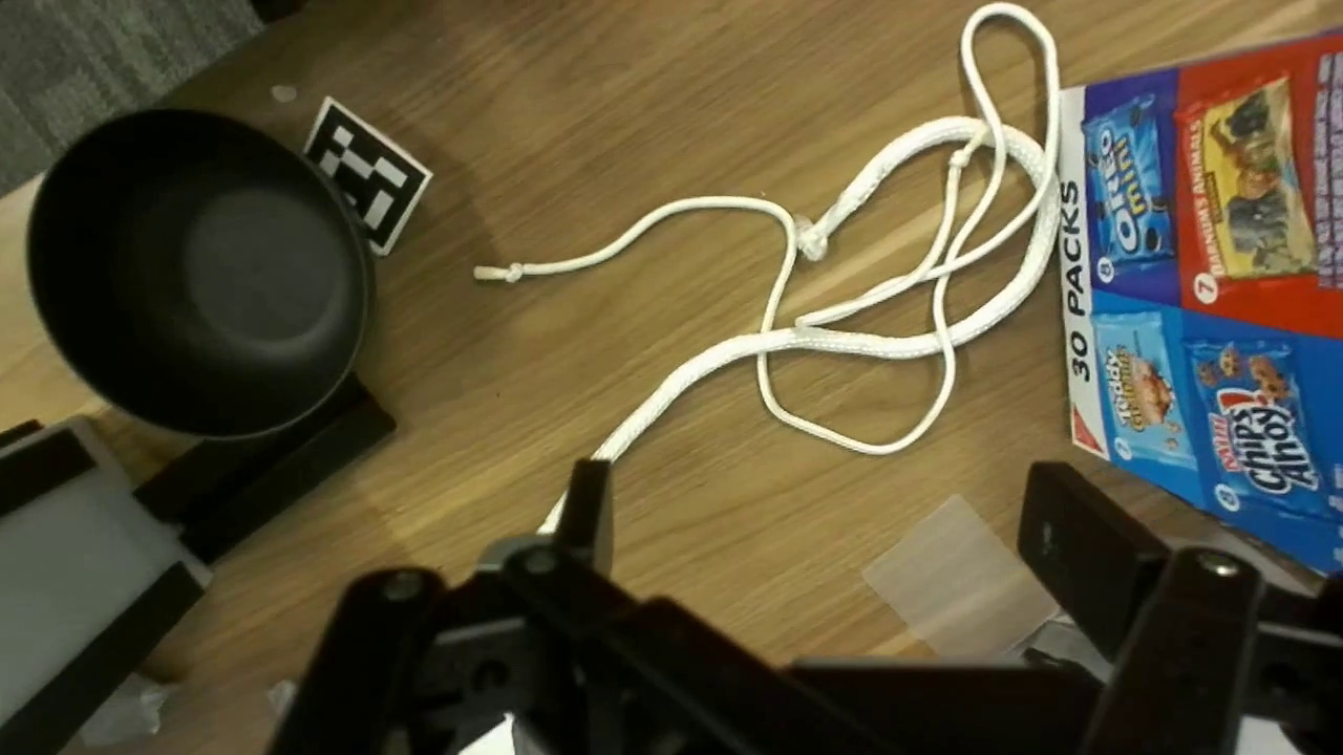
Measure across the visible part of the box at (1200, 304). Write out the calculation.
True size ≈ 23.6 cm
Edges: (1200, 62), (1200, 509)
Apparent size = 509 - 62 = 447 px
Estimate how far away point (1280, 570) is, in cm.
50.9
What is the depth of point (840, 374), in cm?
51.6
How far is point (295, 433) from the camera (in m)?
0.491
